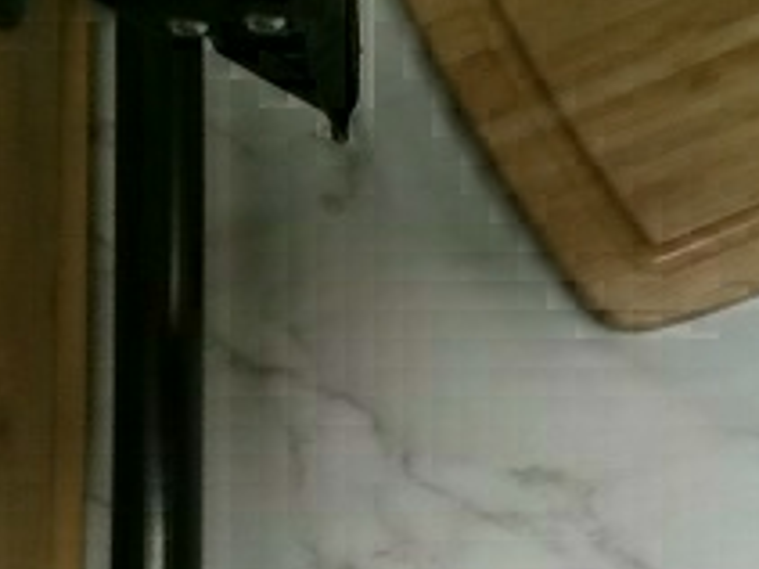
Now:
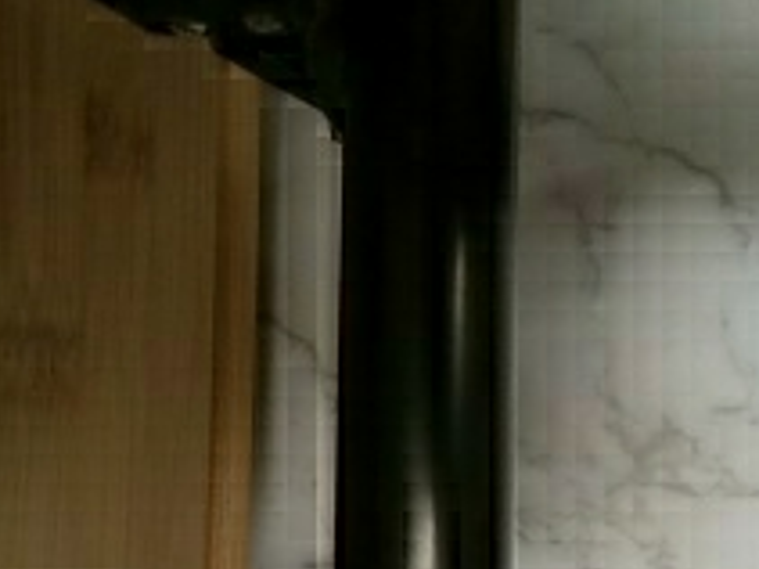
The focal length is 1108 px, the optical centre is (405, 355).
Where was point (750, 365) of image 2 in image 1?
[392, 527]
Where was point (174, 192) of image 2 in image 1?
[30, 448]
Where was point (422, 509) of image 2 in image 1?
out of view
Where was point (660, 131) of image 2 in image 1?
[338, 383]
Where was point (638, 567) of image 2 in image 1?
out of view
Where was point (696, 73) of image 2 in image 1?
[359, 348]
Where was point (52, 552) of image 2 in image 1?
out of view
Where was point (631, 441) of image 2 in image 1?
out of view
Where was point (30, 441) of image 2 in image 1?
out of view
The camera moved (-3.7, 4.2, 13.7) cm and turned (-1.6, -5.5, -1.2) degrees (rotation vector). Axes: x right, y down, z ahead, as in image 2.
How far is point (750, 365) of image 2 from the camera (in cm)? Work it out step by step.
Same point in image 1: (392, 527)
Lens distortion: small
Without the rotation = (392, 527) rotated by (1.6, 5.5, 1.2) degrees = (495, 497)
Disparity in x = 495 − 750 = -255 px
Pixels from centre = 495 − 405 = 90 px
Depth = (focal length × move right − pixels from centre × move ahead) / disparity = (1108 × (-3.7) − 90 × 13.7) / (-255) = (-4099.6 − 1233) / (-255) = -5332.6 / (-255) = 20.9 cm
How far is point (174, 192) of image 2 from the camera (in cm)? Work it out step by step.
Same point in image 1: (30, 448)
Lens distortion: small
Without the rotation = (30, 448) rotated by (1.6, 5.5, 1.2) degrees = (144, 408)
Disparity in y = 408 − 192 = 216 px
Pixels from centre = 408 − 355 = 53 px
Depth = (focal length × move down − pixels from centre × move ahead) / disparity = (1108 × 4.2 − 53 × 13.7) / 216 = (4653.6 − 726.1) / 216 = 3927.5 / 216 = 18.2 cm
